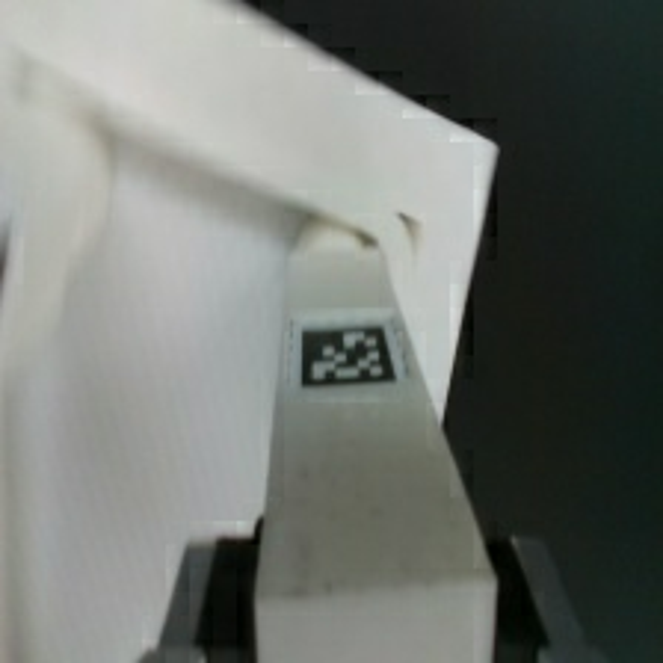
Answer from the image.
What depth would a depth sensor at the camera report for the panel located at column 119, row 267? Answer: 18.5 cm
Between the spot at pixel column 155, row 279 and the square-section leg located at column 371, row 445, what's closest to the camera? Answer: the square-section leg located at column 371, row 445
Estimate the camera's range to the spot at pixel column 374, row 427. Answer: 8.8 cm
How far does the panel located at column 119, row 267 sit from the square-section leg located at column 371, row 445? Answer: 13.8 cm
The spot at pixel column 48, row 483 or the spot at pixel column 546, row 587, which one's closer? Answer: the spot at pixel column 546, row 587
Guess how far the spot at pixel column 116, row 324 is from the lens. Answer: 18.9 cm
